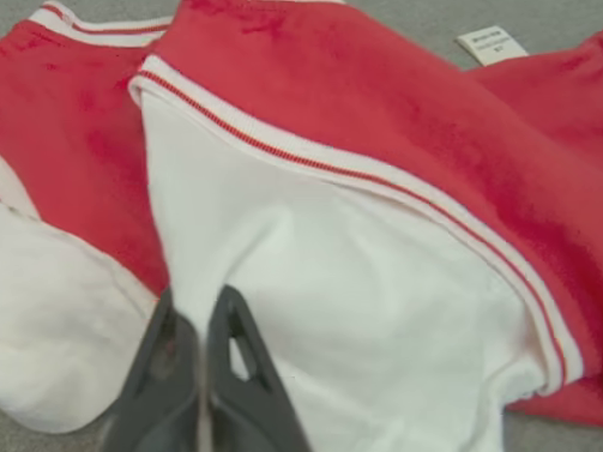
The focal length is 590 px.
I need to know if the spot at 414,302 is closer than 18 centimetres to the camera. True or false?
true
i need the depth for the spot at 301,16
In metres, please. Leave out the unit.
0.198
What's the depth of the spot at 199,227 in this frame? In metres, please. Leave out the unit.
0.134
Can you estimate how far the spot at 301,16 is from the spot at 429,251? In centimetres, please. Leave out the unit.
9.2
